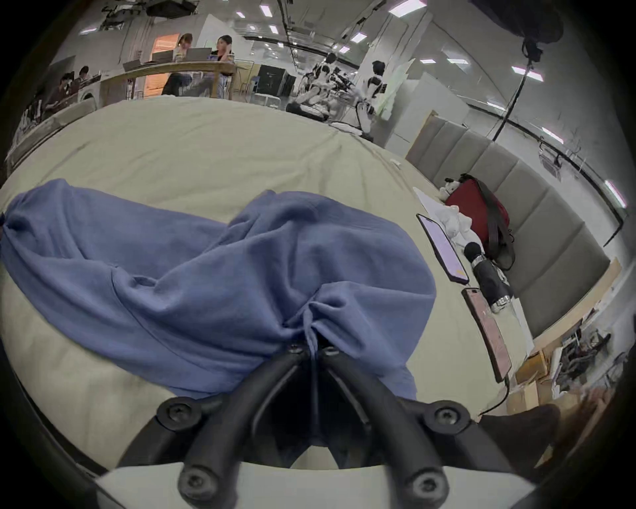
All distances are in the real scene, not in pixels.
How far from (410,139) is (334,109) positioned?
5.491 feet

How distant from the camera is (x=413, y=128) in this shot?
89.26 inches

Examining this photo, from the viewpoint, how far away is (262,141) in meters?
0.331

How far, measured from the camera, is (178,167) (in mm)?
186

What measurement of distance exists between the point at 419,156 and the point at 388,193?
0.761 metres

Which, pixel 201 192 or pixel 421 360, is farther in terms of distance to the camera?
pixel 201 192

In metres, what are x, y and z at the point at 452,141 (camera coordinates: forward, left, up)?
(0.632, -0.631, 0.533)

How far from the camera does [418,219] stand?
13.28 inches

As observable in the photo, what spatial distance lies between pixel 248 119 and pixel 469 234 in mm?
713

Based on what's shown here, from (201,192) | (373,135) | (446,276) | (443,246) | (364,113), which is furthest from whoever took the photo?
(373,135)

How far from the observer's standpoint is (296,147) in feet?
1.193

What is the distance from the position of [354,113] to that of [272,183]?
11.935 feet

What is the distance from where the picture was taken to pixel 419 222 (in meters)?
0.329

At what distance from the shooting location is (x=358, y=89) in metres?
1.875

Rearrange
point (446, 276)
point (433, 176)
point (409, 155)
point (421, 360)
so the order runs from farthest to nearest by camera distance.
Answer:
point (409, 155) → point (433, 176) → point (446, 276) → point (421, 360)

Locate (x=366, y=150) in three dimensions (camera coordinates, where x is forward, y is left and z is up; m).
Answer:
(0.639, -0.185, 0.400)

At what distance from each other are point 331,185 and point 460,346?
29.0 cm

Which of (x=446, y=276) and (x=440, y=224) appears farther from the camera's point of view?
(x=440, y=224)

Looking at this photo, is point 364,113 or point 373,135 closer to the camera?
point 364,113

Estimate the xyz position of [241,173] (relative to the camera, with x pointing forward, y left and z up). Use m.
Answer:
(0.211, 0.097, 0.103)

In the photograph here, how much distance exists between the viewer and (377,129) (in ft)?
9.679

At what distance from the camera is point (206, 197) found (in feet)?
0.535

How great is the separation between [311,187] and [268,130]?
28.7cm
